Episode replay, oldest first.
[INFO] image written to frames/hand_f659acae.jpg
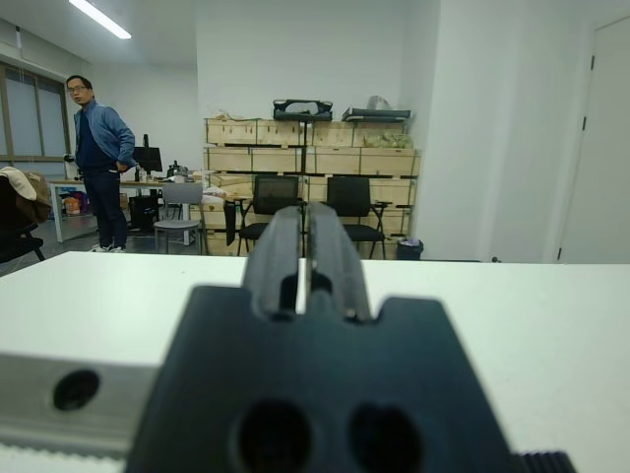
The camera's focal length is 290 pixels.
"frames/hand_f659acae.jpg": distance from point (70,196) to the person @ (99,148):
2.0 metres
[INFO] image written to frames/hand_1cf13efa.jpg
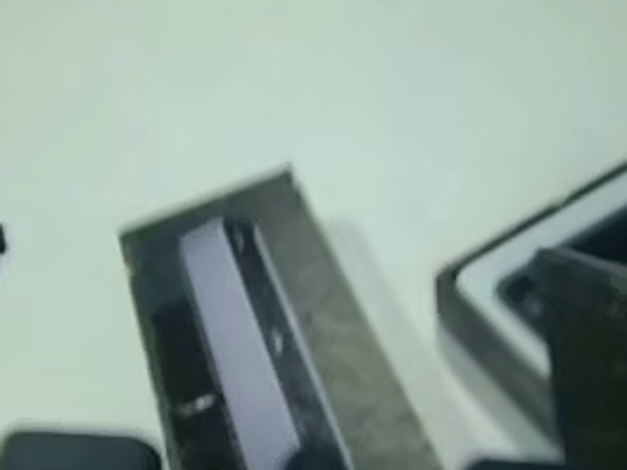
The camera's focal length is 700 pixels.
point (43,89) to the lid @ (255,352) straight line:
0.2 metres
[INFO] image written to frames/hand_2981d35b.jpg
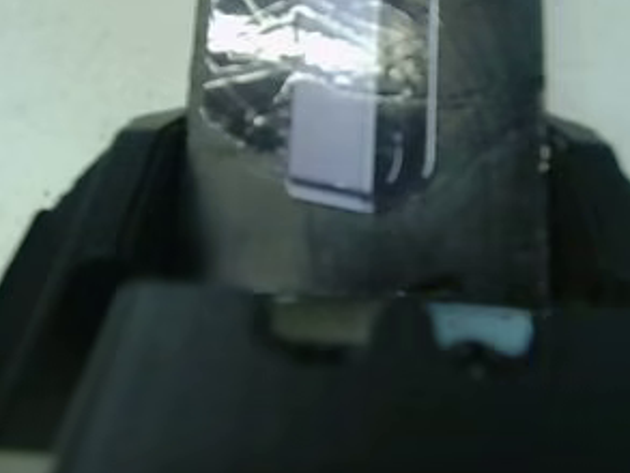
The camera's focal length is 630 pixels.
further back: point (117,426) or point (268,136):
point (268,136)
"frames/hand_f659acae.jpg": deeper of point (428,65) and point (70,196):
point (70,196)
